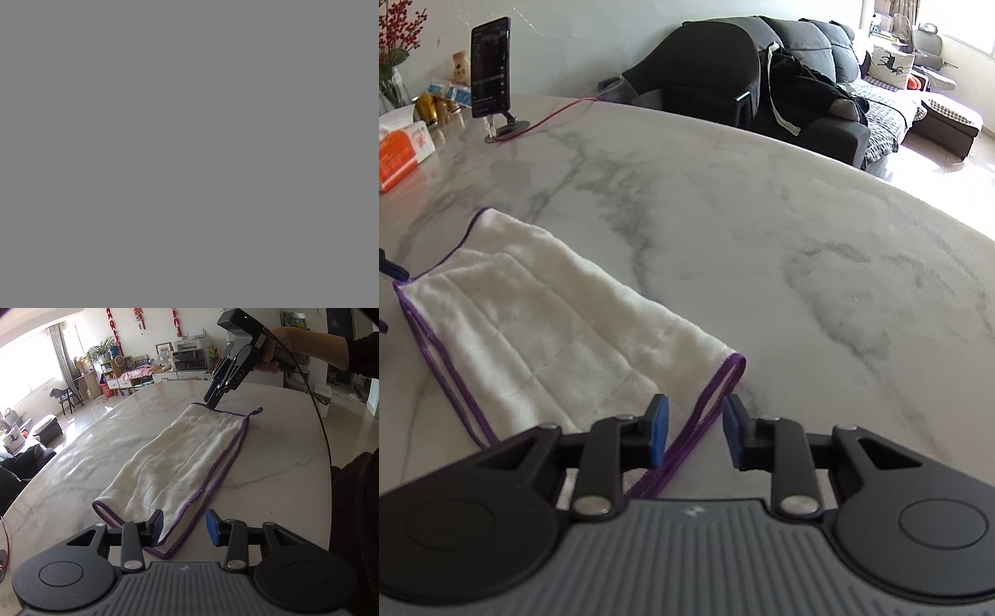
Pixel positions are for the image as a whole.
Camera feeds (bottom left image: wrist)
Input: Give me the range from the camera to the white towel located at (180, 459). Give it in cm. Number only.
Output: 26.1
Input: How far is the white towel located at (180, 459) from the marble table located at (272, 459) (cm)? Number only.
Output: 13.7
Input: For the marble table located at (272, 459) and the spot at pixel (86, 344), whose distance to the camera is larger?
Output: spot at pixel (86, 344)
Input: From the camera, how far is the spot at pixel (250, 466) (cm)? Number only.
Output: 23.4
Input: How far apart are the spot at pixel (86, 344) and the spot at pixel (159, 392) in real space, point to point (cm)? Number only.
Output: 424.2
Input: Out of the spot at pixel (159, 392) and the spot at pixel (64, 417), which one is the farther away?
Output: spot at pixel (64, 417)
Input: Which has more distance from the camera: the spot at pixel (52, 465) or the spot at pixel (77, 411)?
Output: spot at pixel (77, 411)
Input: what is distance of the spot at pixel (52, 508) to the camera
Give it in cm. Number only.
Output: 25.0
